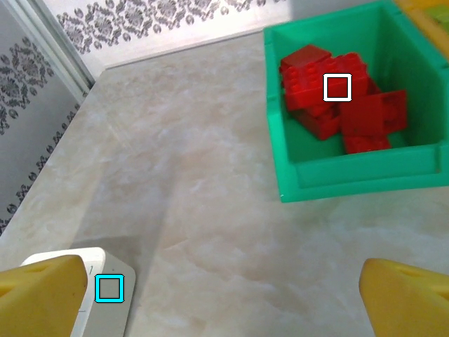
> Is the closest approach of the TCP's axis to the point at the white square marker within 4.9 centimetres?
No
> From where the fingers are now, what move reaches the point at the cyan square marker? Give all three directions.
The end effector reaches the point at the cyan square marker with its fingertips after moving 8.0 centimetres to the left, 8.8 centimetres down and 6.8 centimetres forward.
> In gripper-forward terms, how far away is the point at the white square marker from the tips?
The point at the white square marker lies ahead of the gripper tips, along the gripper axis, by 16.0 centimetres.
